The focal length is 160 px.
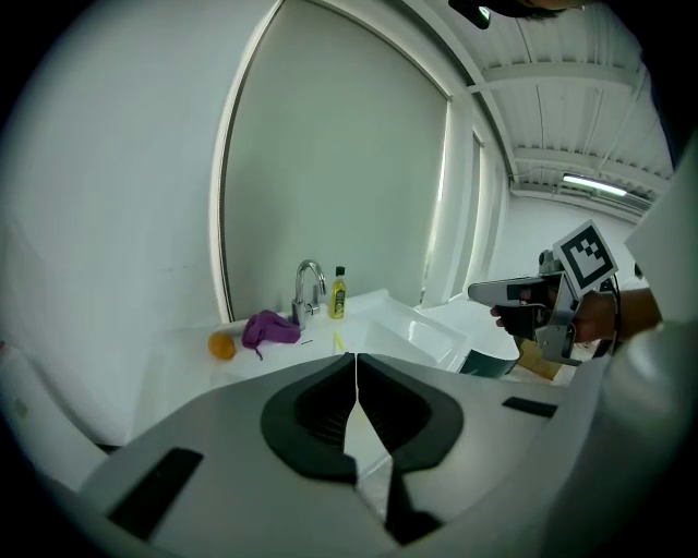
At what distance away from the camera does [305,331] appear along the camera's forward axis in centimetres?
54.8

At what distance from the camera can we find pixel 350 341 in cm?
62.1

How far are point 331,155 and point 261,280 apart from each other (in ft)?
1.974

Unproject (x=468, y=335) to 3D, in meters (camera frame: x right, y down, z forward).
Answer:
(0.472, 0.228, 0.558)

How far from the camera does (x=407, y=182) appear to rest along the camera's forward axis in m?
0.922

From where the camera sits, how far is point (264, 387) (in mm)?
64

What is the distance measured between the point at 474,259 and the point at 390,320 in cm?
212.4

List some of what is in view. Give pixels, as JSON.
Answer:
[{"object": "faucet", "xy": [308, 287]}]

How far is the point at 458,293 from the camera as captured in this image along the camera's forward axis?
6.654 ft

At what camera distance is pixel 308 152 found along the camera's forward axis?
1.814 ft

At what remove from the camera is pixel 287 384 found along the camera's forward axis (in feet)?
0.224

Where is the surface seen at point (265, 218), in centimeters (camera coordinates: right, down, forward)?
(-31.3, -22.1, 55.0)

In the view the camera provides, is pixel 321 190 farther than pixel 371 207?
No

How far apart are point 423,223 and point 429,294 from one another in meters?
0.695

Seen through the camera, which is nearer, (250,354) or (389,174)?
(250,354)

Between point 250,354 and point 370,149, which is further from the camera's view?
point 370,149

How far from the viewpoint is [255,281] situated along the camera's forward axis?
1.950ft

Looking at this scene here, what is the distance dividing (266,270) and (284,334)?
0.272 meters
